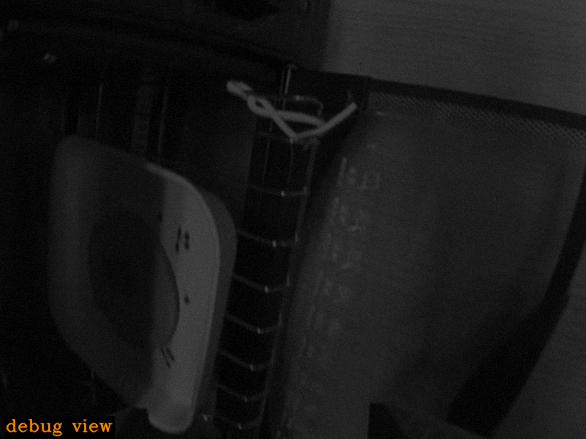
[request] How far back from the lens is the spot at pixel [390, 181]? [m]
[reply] Roughly 0.233 m
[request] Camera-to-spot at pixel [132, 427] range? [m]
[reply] Roughly 0.129 m
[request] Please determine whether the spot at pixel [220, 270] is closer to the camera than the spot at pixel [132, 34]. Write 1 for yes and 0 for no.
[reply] 0
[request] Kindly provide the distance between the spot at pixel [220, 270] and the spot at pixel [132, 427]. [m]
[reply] Roughly 0.083 m
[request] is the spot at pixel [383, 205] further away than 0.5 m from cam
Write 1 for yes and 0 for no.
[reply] 0
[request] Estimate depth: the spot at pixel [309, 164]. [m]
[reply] Roughly 0.196 m
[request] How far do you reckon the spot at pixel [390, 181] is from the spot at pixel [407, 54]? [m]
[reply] Roughly 0.076 m
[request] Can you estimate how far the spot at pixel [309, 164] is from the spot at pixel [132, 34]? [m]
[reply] Roughly 0.095 m
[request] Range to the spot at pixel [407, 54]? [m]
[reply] Roughly 0.218 m
